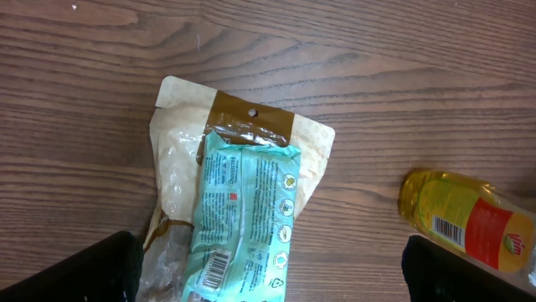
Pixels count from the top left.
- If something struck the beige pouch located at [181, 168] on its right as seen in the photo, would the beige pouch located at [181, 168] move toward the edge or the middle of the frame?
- The edge
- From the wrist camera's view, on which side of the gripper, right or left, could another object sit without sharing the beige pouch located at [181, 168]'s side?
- Right
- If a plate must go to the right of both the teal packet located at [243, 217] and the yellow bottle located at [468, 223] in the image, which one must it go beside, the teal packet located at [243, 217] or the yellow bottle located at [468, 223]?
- The yellow bottle
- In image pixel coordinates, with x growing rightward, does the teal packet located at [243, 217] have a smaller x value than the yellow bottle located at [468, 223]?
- Yes
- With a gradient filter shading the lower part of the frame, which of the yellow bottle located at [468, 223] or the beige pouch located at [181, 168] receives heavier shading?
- The yellow bottle
